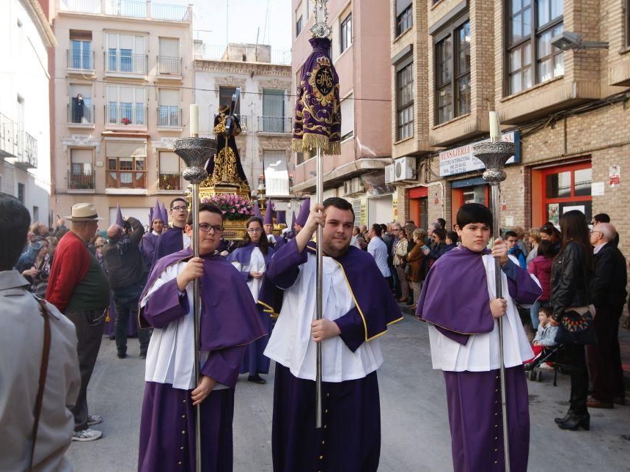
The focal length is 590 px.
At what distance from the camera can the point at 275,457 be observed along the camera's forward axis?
3780mm

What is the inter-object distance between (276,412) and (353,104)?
1820cm

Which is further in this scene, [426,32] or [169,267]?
[426,32]

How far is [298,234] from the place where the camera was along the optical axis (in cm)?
355

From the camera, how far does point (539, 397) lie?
656 cm

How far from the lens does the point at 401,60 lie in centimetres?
1868

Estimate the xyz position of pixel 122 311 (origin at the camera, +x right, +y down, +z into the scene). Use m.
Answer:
(-2.88, 1.12, 8.92)

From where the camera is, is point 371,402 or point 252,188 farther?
point 252,188

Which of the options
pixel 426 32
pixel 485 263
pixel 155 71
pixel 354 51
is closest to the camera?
pixel 485 263

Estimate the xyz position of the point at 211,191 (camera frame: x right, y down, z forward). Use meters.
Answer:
(-1.84, -0.79, 10.63)

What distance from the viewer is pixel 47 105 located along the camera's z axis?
28866 mm

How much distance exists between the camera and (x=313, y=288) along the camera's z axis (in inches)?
148

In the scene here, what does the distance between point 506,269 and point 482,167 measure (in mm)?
10133

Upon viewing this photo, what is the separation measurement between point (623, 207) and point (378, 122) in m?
11.6

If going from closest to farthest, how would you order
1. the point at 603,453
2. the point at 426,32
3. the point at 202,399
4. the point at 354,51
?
the point at 202,399
the point at 603,453
the point at 426,32
the point at 354,51

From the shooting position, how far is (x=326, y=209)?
3783 millimetres

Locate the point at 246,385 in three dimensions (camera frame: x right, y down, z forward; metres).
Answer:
(-0.82, 1.78, 7.07)

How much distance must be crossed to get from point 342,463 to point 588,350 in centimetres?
375

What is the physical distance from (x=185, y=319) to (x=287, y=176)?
112 ft

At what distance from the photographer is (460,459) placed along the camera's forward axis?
3.77 m

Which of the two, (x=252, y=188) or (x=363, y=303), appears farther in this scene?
(x=252, y=188)

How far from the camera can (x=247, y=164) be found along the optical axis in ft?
120

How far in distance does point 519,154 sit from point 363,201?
10769mm
